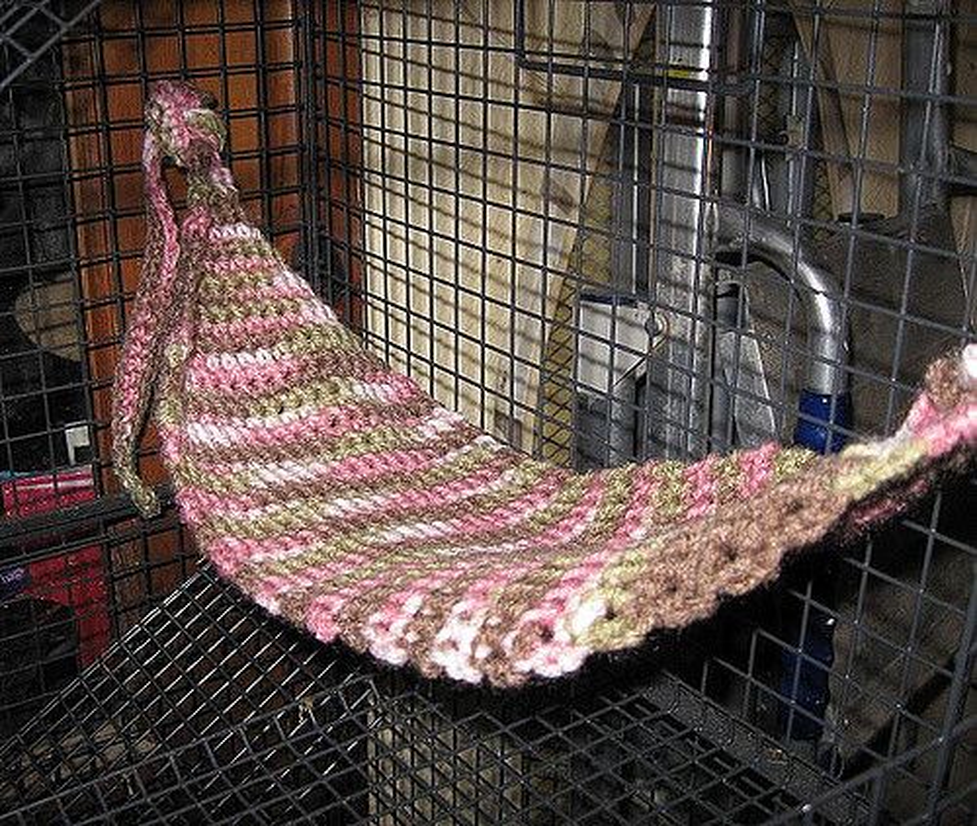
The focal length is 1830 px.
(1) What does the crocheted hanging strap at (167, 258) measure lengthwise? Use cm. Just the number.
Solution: 23.0
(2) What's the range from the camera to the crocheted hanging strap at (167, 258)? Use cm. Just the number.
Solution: 100.4
